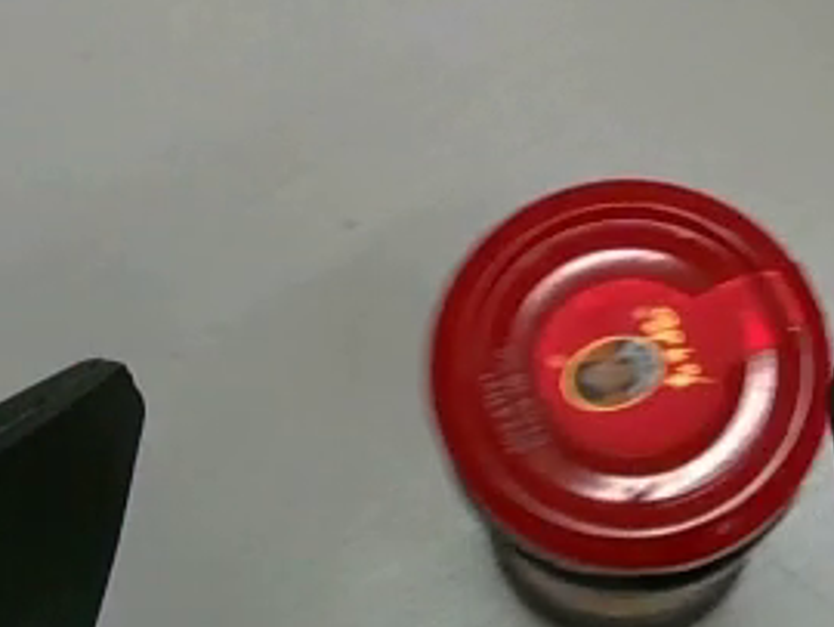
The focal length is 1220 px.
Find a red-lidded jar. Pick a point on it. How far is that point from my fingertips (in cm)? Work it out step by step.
Where the fingertips would meet: at (480, 381), depth ≈ 14.9 cm
Red-lidded jar: at (628, 338), depth ≈ 19.7 cm
Ahead = object depth − fingertip depth = 19.7 − 14.9 = 4.8 cm
Right of the fingertips ≈ 2.2 cm
Down from the fingertips ≈ -0.1 cm
Straight-line distance = √(ahead² + right² + down²) = √(4.8² + 2.2² + (-0.1)²) = 5.3 cm
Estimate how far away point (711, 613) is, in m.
0.31
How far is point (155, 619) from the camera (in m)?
0.31
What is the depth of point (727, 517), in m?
0.19
